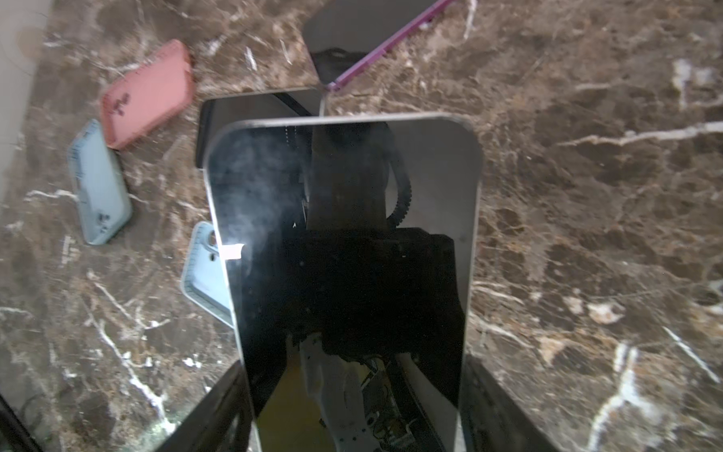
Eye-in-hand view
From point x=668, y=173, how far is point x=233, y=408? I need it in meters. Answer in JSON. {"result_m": 0.237}
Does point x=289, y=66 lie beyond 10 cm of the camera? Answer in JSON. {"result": true}
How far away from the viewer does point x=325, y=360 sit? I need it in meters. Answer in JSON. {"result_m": 0.085}
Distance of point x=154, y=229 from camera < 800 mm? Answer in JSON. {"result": true}
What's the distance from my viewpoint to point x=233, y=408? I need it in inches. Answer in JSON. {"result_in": 3.1}
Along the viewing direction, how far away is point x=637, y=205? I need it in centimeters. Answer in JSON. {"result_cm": 15.8}
